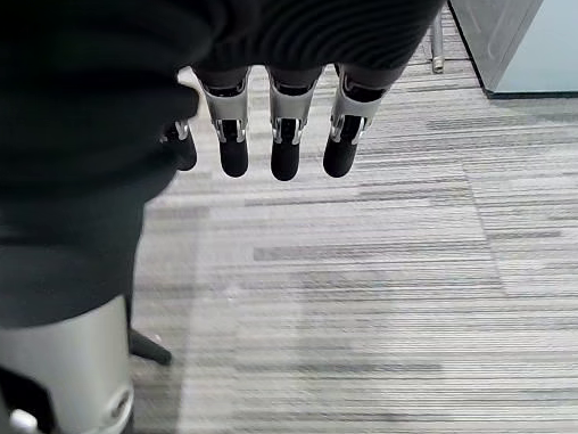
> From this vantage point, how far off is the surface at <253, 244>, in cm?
68.8 cm.
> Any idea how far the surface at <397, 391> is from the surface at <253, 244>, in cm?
34.8 cm.
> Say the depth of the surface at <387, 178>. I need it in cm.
74.9 cm.
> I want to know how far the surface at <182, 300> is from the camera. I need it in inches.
25.0 in.
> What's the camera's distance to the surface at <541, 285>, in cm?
60.6 cm.
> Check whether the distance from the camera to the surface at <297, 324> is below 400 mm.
Nope.
